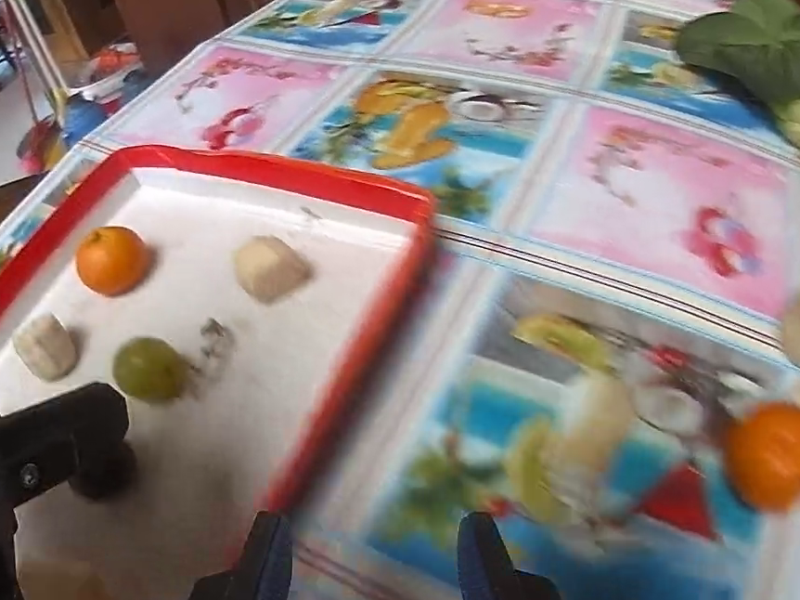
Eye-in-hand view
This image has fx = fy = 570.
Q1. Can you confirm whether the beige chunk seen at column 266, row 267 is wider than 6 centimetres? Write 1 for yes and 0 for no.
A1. 0

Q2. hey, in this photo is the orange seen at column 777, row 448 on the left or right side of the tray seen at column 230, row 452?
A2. right

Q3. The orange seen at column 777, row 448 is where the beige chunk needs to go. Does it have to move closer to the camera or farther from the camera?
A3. closer

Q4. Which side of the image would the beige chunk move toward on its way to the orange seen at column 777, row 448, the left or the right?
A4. right

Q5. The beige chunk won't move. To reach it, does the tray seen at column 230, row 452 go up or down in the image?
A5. up

